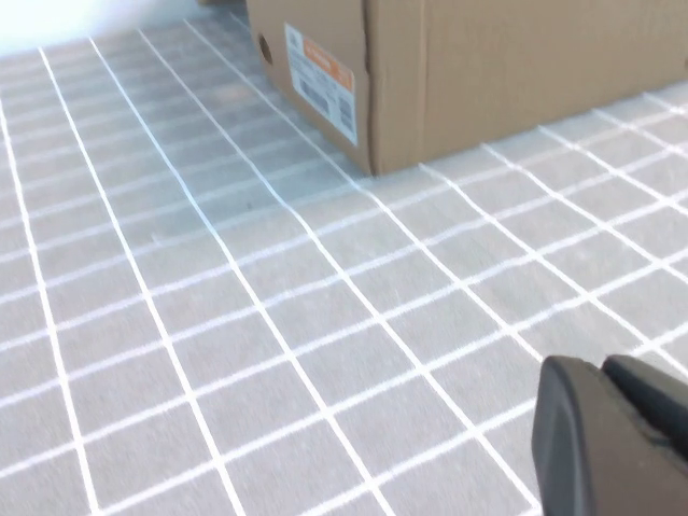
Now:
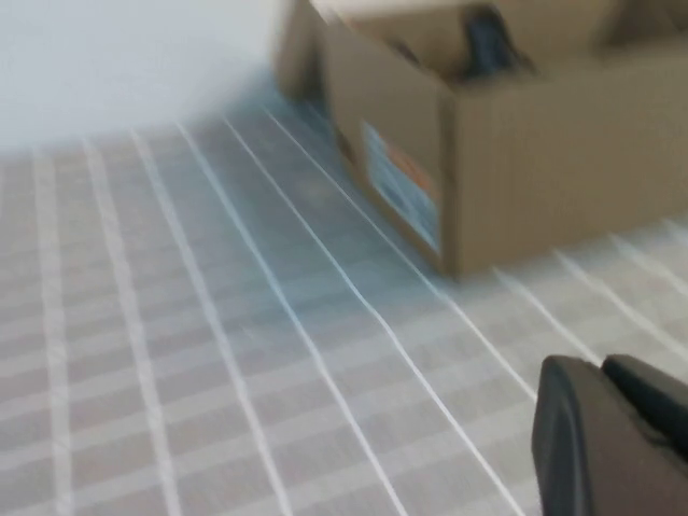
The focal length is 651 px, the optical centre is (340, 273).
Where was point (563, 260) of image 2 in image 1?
[490, 151]
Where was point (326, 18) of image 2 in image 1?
out of view
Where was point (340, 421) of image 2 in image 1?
[257, 322]
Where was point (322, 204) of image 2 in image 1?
[239, 109]
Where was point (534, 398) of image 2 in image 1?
[458, 285]
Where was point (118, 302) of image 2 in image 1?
[15, 218]
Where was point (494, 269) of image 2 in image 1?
[420, 165]
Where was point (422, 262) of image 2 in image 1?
[345, 161]
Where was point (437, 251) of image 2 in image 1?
[359, 147]
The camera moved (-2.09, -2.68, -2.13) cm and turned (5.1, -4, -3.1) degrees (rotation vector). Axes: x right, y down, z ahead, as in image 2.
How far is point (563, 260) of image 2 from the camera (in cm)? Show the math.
Same point in image 1: (490, 151)
Lens distortion: small
With the camera's turn undone = (490, 151) rotated by (-5.1, 4, 3.1) degrees = (541, 218)
Shift in y = 218 - 260 = -42 px
Pixels from centre = 218 - 273 = -55 px
Depth = (focal length * move down - pixels from centre * move ahead) / shift = (651 * (-2.68) - (-55) * (-2.13)) / (-42) = (-1744.68 - 117.15) / (-42) = -1861.83 / (-42) = 44.3 cm
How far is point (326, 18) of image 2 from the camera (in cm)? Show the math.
Same point in image 1: out of view, so can't triangulate
Depth by eye: about 51.9 cm
